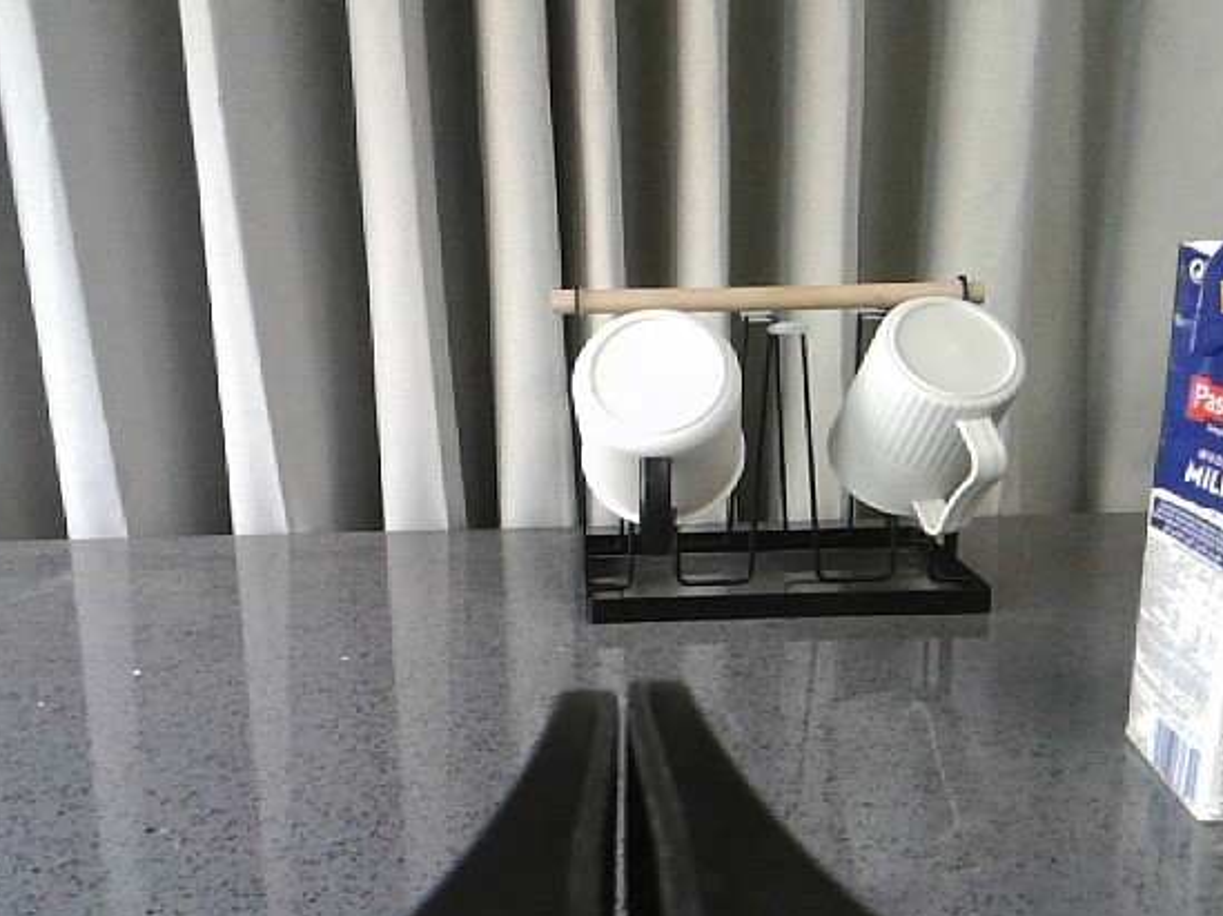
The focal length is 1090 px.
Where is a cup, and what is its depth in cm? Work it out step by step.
Pixel: (916, 446)
Opposite edges: (887, 512), (983, 311)
Size in pixels = sqrt((983 - 887)^2 + (512 - 311)^2) = 223 px
Actual size ≈ 11.8 cm
Distance = focal length * actual size / size in pixels = 1090 * 11.8 / 223 = 57.7 cm
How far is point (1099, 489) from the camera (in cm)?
81.6
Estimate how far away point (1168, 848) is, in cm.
37.9
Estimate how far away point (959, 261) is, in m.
0.749
